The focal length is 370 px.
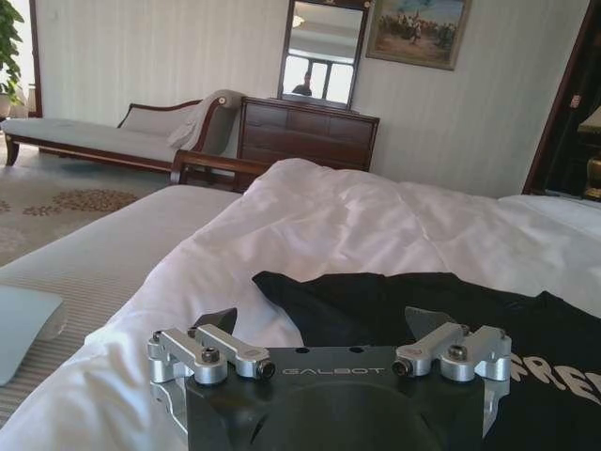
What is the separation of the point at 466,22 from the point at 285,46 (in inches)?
62.24

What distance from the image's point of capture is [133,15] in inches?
132.52

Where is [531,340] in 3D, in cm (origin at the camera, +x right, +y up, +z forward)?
(31.9, -15.3, 51.1)

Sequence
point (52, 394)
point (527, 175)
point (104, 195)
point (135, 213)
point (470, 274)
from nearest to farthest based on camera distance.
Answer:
1. point (52, 394)
2. point (470, 274)
3. point (135, 213)
4. point (104, 195)
5. point (527, 175)

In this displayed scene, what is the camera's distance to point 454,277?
2.103ft

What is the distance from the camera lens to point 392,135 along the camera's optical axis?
11.574ft

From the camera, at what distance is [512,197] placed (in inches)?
67.33

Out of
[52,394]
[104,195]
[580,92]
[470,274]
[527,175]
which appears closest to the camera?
[52,394]

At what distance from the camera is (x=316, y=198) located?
43.53 inches

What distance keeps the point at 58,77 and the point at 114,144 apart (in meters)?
1.285

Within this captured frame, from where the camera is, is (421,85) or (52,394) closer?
(52,394)

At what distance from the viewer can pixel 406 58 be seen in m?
3.309

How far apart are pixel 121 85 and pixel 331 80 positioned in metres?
2.027

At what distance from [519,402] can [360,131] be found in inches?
113.22

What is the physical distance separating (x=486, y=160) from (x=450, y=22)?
4.196 feet

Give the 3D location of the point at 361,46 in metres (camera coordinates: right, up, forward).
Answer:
(0.523, 1.636, 3.276)

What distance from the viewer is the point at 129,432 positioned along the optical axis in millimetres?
270

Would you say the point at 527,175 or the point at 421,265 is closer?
the point at 421,265

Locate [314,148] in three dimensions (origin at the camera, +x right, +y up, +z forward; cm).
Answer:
(10.1, 69.2, 314.4)

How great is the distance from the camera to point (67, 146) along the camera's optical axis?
9.881ft

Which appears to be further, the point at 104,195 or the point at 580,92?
the point at 580,92

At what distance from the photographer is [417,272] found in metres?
0.648

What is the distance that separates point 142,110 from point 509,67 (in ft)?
11.086
